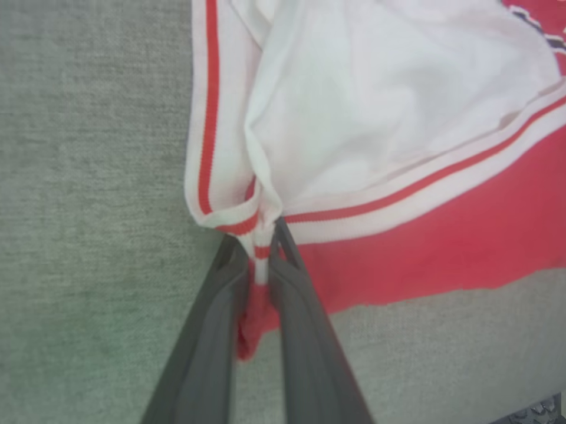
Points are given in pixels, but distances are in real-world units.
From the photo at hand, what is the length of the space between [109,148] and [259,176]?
0.05 metres

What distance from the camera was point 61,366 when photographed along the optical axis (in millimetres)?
90

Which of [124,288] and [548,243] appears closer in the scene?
[124,288]

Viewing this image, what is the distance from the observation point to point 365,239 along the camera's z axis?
115 millimetres

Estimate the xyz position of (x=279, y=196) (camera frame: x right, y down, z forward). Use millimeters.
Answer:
(-1, -5, 101)

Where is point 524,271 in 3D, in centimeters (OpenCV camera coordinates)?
(12.5, 3.1, 15.1)

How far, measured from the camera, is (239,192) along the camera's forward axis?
0.318 ft

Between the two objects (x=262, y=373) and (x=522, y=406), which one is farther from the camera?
(x=522, y=406)

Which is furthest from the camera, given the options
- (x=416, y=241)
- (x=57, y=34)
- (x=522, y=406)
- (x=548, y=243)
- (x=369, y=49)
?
(x=522, y=406)

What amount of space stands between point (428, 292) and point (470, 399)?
79 mm

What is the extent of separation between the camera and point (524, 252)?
0.482 ft

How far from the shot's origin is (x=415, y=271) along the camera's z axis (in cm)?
12.7

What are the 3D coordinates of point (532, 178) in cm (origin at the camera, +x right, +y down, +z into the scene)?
(12.2, -1.7, 14.0)

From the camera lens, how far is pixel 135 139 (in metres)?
0.09

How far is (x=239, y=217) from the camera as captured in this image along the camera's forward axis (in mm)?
90

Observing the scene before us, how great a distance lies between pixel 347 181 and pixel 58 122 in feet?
0.32

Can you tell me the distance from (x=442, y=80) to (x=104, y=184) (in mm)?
128

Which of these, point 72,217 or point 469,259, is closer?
point 72,217

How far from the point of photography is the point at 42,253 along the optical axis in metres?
0.08

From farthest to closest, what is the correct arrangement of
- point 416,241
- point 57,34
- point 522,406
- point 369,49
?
point 522,406 > point 416,241 > point 369,49 > point 57,34

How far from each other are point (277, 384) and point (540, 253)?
14.9 cm

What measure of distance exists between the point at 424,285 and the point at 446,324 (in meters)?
0.03

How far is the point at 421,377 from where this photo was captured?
0.14m
